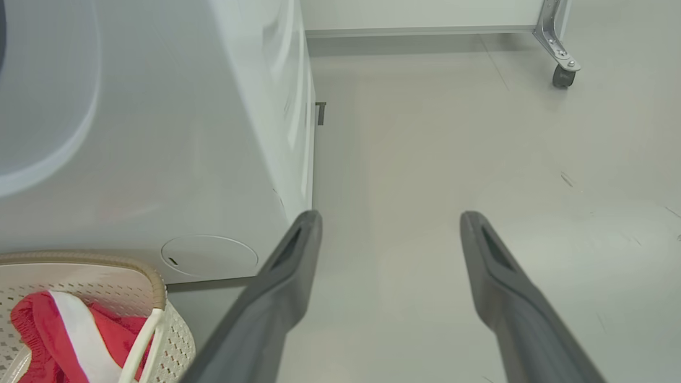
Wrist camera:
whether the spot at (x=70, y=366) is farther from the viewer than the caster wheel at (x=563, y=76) no
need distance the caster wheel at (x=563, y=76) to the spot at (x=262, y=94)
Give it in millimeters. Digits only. 721
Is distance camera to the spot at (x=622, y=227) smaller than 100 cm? yes
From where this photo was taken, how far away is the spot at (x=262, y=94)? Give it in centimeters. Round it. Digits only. 31
